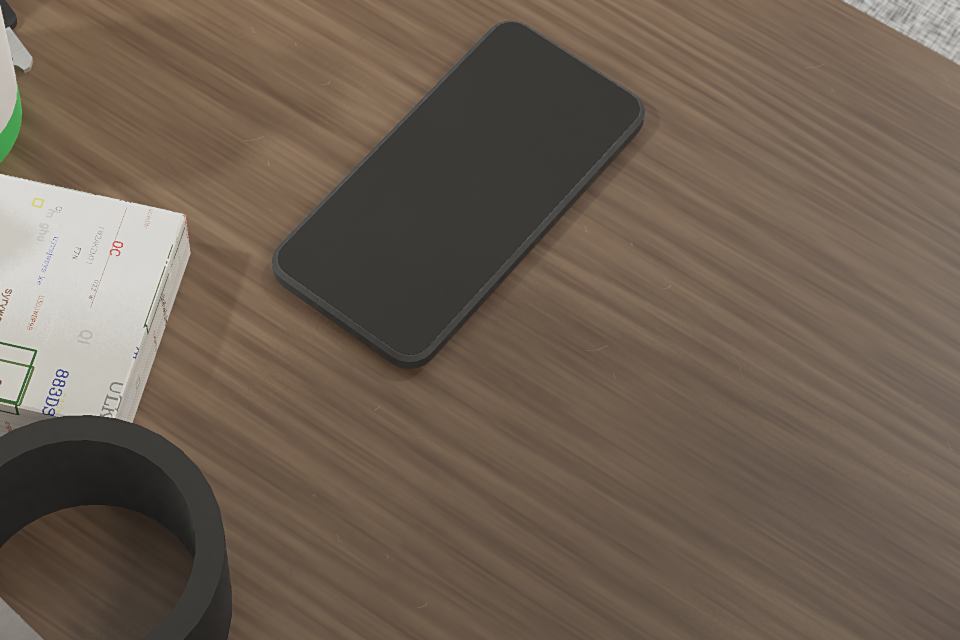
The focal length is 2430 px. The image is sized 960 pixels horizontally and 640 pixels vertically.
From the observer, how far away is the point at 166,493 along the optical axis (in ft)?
2.589

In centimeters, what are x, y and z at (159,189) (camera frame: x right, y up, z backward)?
(-11.7, 4.8, -88.4)

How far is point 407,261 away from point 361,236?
1.9 cm

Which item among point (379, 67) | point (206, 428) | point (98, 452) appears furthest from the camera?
point (379, 67)

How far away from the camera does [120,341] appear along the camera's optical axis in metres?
0.820

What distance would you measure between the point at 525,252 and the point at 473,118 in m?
0.058

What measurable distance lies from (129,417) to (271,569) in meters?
0.073

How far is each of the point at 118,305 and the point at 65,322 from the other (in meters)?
0.019

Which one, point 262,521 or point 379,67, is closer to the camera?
point 262,521

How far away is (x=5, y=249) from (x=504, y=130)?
187mm

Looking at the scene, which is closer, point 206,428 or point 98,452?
point 98,452

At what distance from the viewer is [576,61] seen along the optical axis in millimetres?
910

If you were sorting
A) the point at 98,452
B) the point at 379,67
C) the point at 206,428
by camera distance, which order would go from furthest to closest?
1. the point at 379,67
2. the point at 206,428
3. the point at 98,452

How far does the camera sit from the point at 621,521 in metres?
0.824

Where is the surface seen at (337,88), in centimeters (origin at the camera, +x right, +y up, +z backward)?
(-5.3, 8.7, -90.9)

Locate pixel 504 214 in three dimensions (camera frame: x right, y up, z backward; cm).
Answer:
(0.9, 3.8, -87.4)

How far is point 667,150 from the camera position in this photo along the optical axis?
90.1 centimetres

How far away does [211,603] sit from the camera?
29.69 inches

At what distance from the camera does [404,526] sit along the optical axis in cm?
82.0

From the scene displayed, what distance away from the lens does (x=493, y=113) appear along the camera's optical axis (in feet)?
2.941

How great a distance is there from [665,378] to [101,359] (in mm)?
196

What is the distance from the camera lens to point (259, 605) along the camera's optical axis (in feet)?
2.638
